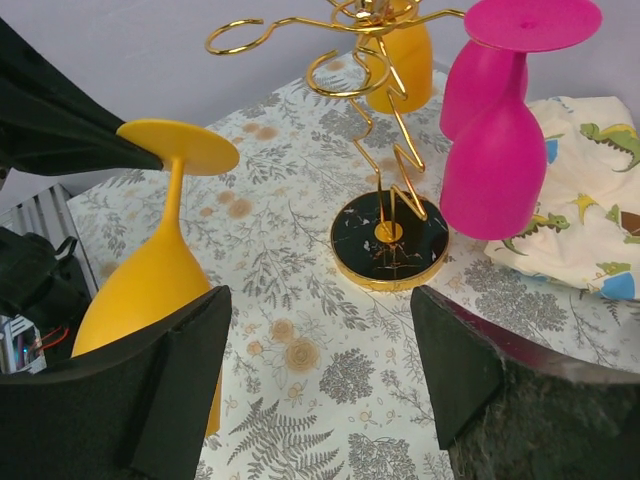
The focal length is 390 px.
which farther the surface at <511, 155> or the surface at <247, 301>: surface at <247, 301>
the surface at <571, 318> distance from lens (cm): 42.6
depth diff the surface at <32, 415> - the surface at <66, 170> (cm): -19.3
